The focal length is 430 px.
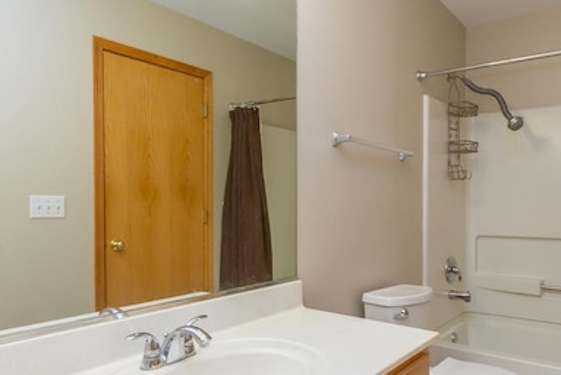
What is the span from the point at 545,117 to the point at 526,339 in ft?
4.69

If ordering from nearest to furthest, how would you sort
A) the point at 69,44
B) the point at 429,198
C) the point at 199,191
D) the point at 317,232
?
the point at 69,44 < the point at 199,191 < the point at 317,232 < the point at 429,198

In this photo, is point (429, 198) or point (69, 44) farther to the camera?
point (429, 198)

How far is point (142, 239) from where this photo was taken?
120 cm

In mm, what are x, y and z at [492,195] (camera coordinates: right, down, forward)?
(1444, 55, 2748)

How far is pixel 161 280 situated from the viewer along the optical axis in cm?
122

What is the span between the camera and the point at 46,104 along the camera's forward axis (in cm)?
103

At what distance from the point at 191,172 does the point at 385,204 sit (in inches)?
42.3

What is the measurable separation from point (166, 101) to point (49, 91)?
30cm

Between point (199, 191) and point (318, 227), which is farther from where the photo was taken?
point (318, 227)

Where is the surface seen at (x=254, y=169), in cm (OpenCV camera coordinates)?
(-8, -6, 149)

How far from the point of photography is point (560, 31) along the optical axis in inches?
100

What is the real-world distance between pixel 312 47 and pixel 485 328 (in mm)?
2166

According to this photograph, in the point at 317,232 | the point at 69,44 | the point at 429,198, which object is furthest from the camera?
the point at 429,198

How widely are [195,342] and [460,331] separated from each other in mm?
2093

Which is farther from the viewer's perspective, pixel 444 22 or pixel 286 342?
pixel 444 22

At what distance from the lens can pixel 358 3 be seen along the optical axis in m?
1.90

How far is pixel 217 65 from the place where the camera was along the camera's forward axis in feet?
4.57

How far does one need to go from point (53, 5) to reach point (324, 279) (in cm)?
120

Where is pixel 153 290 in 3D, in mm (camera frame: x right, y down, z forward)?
(-329, 277, 1198)

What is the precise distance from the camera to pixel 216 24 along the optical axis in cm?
140

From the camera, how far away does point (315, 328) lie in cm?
129

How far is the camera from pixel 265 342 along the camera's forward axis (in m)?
1.18
